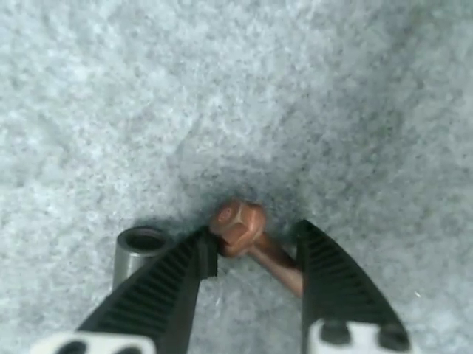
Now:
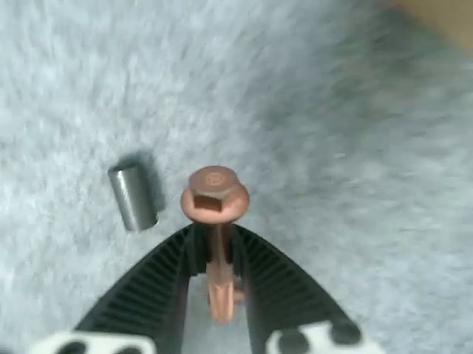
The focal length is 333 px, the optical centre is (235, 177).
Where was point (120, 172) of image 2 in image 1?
[137, 253]
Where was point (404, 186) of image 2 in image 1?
[466, 345]
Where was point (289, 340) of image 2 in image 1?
on the gripper
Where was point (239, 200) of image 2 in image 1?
moved
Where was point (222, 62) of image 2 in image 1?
[337, 141]
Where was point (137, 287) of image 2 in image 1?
on the gripper
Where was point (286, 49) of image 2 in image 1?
[423, 153]
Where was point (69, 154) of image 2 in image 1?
[61, 193]
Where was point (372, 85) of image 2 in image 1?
out of view
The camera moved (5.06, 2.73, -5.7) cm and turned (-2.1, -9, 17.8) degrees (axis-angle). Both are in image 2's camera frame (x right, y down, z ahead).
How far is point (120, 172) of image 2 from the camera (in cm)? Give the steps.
Match in image 1: (137, 253)
Lens distortion: small
Corrected for the turn = (137, 253) rotated by (2.1, 9, -17.8) degrees = (216, 256)
Disparity in x = 216 - 120 = 96 px
Pixels from centre = 216 - 235 = -19 px
Depth = (focal length * move right - pixels from centre * move ahead) / disparity = (333 * 5.06 - (-19) * (-5.7)) / 96 = (1684.98 - 108.3) / 96 = 1576.68 / 96 = 16.4 cm
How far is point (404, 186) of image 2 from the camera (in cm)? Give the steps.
Match in image 1: (466, 345)
Lens distortion: small
Corrected for the turn = (466, 345) rotated by (2.1, 9, -17.8) degrees = (596, 257)
Disparity in x = 596 - 404 = 192 px
Pixels from centre = 596 - 235 = 361 px
Depth = (focal length * move right - pixels from centre * move ahead) / disparity = (333 * 5.06 - 361 * (-5.7)) / 192 = (1684.98 - (-2057.7)) / 192 = 3742.68 / 192 = 19.5 cm
